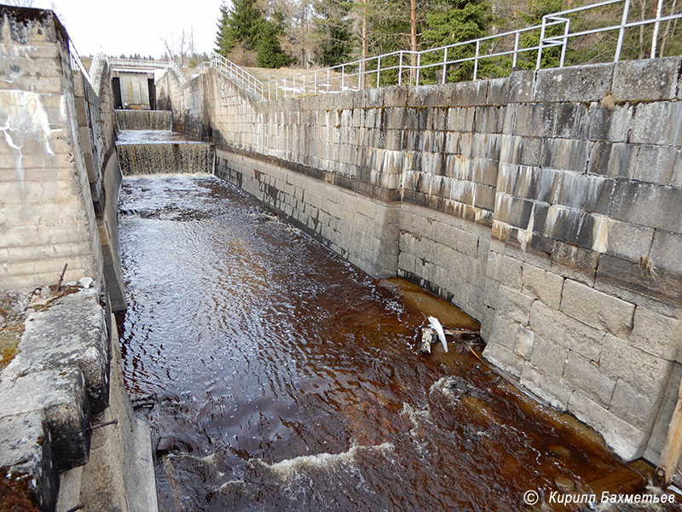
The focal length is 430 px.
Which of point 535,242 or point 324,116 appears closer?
point 535,242

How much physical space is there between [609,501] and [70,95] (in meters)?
7.11

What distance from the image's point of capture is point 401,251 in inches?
390

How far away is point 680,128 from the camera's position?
414cm

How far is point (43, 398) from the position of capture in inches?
101

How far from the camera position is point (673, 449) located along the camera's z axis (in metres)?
4.33

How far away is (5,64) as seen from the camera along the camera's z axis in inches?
152

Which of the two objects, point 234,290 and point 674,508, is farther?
point 234,290

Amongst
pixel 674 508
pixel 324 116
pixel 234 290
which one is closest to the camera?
pixel 674 508

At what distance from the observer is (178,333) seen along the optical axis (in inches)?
299

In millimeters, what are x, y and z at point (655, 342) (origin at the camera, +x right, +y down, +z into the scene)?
(3221, 887, 4438)

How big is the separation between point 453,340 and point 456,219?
2358mm

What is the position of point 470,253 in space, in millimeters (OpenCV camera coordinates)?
(2372, -55, 7949)

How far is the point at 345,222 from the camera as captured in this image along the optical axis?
444 inches

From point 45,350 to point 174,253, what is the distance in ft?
28.5

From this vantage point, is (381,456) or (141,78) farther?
(141,78)

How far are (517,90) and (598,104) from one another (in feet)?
4.32

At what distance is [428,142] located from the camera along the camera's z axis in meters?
8.73

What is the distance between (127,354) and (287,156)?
972 cm

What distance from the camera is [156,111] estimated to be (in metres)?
32.2

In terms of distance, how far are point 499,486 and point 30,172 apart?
5.63m

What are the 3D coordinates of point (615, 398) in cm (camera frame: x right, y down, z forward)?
(307, 160, 484)

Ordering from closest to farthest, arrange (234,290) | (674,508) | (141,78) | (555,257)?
(674,508)
(555,257)
(234,290)
(141,78)
